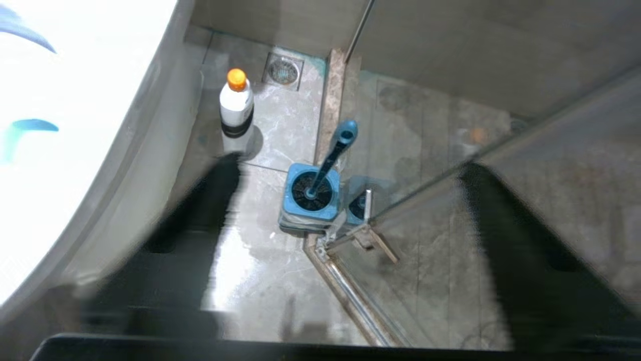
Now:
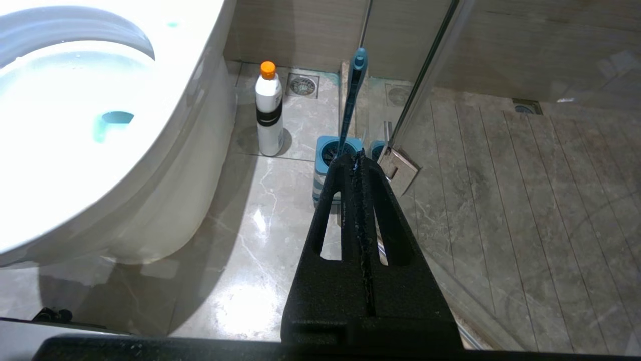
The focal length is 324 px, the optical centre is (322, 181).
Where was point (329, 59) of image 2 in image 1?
[317, 44]
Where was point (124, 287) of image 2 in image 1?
[55, 310]
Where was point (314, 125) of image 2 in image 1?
[290, 126]
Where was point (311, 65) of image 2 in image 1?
[296, 46]
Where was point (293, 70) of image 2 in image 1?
[274, 49]
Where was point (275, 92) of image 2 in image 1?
[243, 106]
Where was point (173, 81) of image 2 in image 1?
[96, 135]
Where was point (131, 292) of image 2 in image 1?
[63, 317]
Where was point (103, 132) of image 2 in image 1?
[15, 144]
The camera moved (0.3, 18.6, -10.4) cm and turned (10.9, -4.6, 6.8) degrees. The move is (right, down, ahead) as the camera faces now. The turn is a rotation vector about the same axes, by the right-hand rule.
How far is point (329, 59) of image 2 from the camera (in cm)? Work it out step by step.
Match in image 1: (317, 44)
Lens distortion: small
Without the rotation = (317, 44) rotated by (-10.9, 4.6, -6.8) degrees = (331, 112)
Shift in y = 112 - 59 = 53 px
Pixels from centre = 112 - 181 = -69 px
Depth = (focal length × move down - pixels from centre × move ahead) / shift = (324 × 18.6 - (-69) × (-10.4)) / 53 = (6026.4 - 717.6) / 53 = 5308.8 / 53 = 100.2 cm
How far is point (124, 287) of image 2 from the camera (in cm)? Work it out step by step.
Match in image 1: (55, 310)
Lens distortion: small
Without the rotation = (55, 310) rotated by (-10.9, 4.6, -6.8) degrees = (92, 409)
Shift in y = 409 - 287 = 122 px
Pixels from centre = 409 - 181 = 228 px
Depth = (focal length × move down - pixels from centre × move ahead) / shift = (324 × 18.6 - 228 × (-10.4)) / 122 = (6026.4 - (-2371.2)) / 122 = 8397.6 / 122 = 68.8 cm
